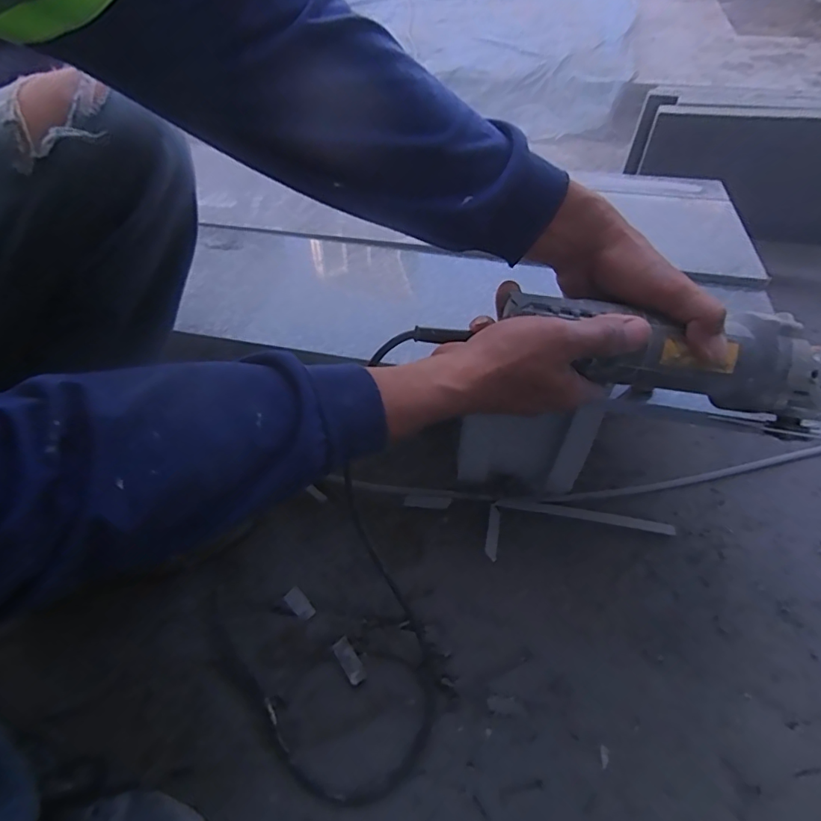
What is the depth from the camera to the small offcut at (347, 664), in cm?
50.7
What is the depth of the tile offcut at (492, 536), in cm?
58.7
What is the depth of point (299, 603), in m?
0.546
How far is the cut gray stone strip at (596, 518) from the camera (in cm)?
60.0
